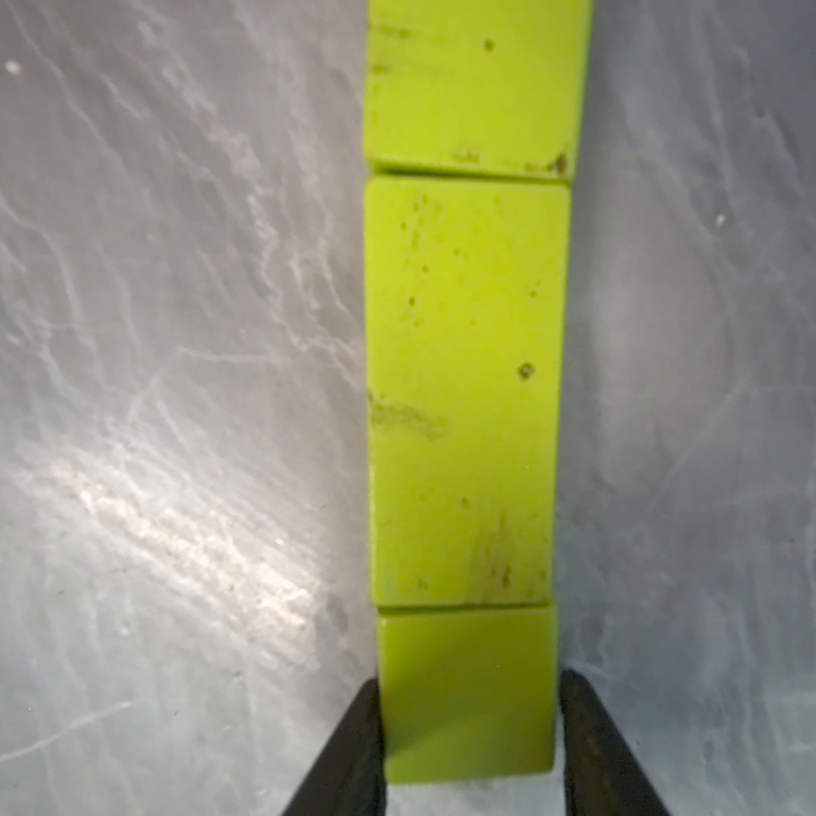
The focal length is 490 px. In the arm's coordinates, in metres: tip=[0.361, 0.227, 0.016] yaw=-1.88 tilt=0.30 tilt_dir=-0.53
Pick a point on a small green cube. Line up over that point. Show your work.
Small green cube: at (468, 650)
Going straight down, the gripper lands at: (480, 703)
Offset right in the picture: about -0.003 m
Offset up in the picture: about 0.019 m
Picture right, in the arm's axes = (cos(yaw), sin(yaw)) = (cos(-1.88), sin(-1.88)) = (-0.304, -0.953)
Picture up, in the arm's axes = (-sin(yaw), cos(yaw)) = (0.953, -0.304)
Move = offset right * picture right + offset up * picture up = -0.003 * (-0.304, -0.953) + 0.019 * (0.953, -0.304) = (0.019, -0.003) m
New position = tip + move = (0.361, 0.227) + (0.019, -0.003) = (0.380, 0.224) m
Distance to move = sqrt(0.019^2 + (-0.003)^2) = 0.019 m
Lined up before the move (within 0.02 m)? 0.019 < 0.02, so yes
